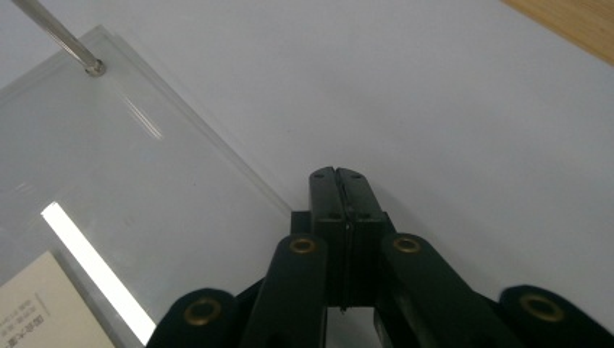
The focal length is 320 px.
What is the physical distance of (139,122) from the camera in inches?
4.96

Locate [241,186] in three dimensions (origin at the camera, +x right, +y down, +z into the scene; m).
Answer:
(-0.024, 0.004, 0.116)

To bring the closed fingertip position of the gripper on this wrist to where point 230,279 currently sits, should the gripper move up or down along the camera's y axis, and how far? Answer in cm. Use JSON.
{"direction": "down", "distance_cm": 2.7}

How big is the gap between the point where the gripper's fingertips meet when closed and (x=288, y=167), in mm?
20

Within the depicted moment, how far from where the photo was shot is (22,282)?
10.6 centimetres

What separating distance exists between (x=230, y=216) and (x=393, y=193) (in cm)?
5.9

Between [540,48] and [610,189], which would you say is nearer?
[610,189]

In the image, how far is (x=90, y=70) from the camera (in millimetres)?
133

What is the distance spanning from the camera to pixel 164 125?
12.5 cm

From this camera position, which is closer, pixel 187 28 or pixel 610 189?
pixel 610 189

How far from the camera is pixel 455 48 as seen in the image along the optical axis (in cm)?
13.5

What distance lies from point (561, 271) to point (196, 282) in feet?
0.40

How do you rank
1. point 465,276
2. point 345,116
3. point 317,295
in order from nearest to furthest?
point 317,295 < point 465,276 < point 345,116

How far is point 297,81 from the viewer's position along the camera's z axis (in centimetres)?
13.1

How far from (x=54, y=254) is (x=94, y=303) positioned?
24 millimetres

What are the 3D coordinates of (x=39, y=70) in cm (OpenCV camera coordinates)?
(-11.6, -4.6, 13.6)

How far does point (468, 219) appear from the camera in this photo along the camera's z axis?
0.11 metres

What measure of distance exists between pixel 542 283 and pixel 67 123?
18.5 cm

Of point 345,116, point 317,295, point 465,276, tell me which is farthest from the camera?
point 345,116

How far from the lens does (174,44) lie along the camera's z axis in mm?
139

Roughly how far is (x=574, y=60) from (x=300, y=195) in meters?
0.13

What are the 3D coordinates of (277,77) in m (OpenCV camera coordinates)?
(-0.012, -0.041, 0.132)

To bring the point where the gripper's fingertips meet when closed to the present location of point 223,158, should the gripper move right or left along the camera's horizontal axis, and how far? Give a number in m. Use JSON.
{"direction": "left", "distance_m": 0.040}

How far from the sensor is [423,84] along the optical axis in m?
0.13

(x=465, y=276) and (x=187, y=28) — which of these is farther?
(x=187, y=28)

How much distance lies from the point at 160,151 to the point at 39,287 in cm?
6.0

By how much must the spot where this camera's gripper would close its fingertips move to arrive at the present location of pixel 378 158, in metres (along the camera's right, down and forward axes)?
(0.018, -0.014, 0.006)
